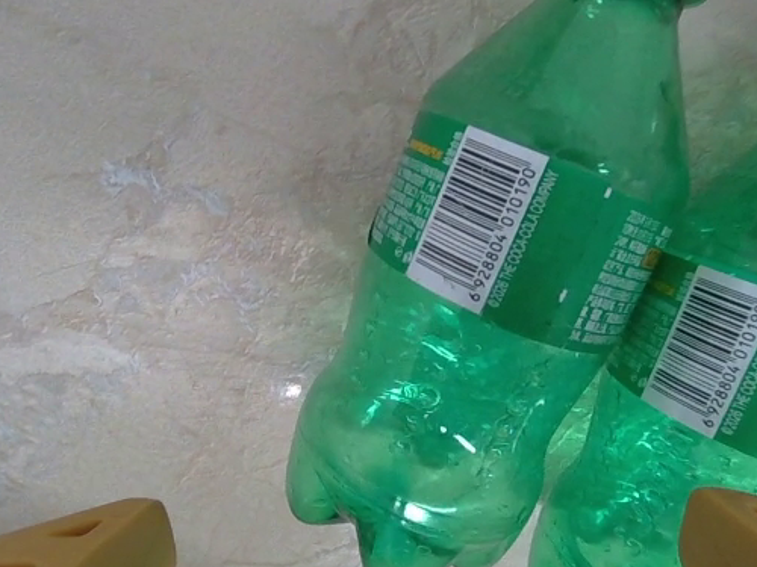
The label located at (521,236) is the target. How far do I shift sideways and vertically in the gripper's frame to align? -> Move 1.8 centimetres right and 3.6 centimetres up.
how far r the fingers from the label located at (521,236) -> 5.2 centimetres.
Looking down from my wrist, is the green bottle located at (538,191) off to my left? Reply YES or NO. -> NO.
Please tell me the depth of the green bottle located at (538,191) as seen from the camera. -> 10.6 centimetres or so.
